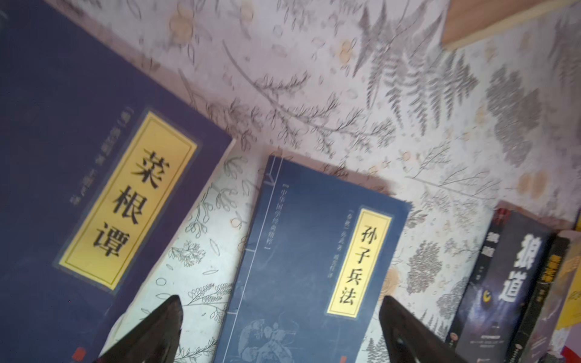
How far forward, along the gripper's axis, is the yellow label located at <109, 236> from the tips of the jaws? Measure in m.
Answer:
About 0.027 m.
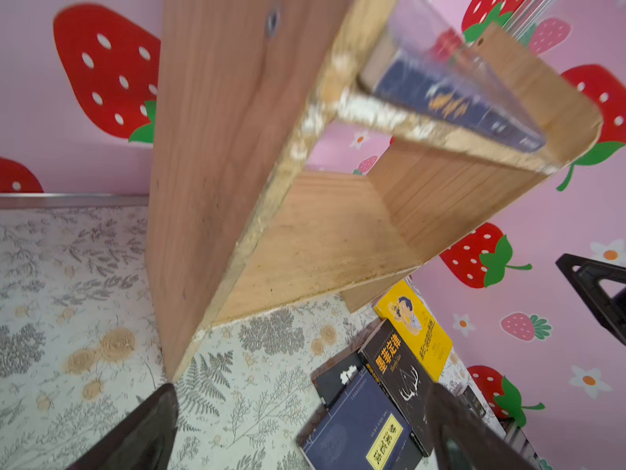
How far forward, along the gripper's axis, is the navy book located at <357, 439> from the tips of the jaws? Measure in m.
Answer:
About 0.194 m.
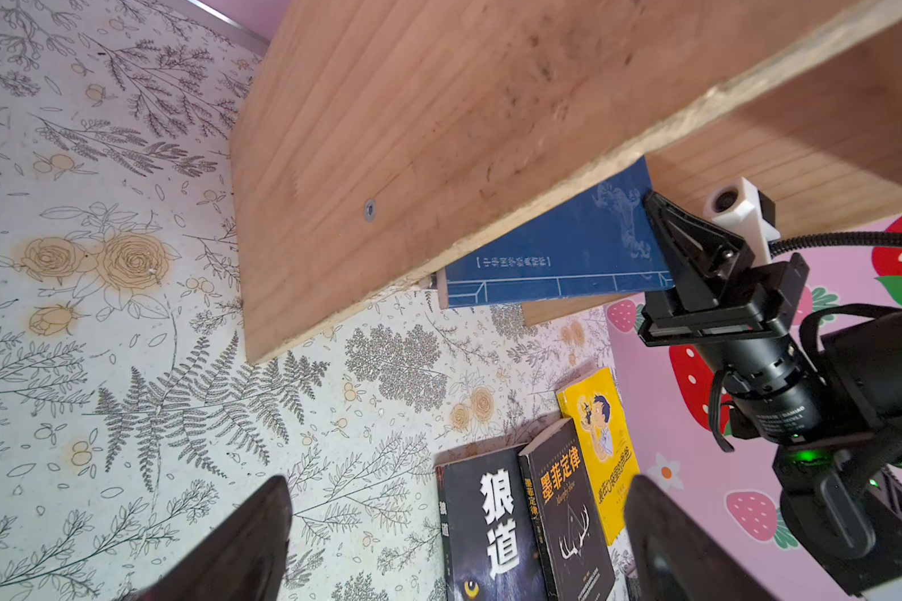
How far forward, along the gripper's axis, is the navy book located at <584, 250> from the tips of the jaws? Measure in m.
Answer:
About 0.136 m.
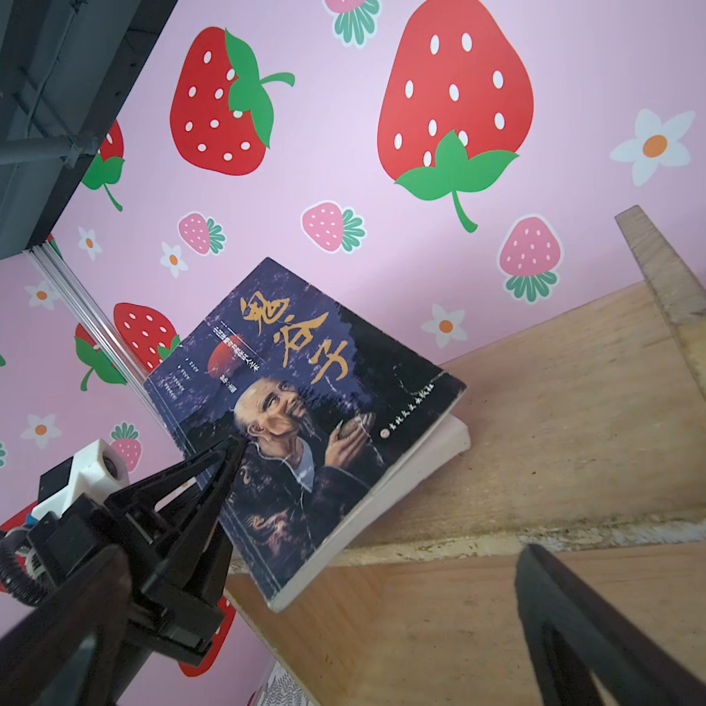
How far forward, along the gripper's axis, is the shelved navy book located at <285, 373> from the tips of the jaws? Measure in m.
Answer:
About 0.182 m.
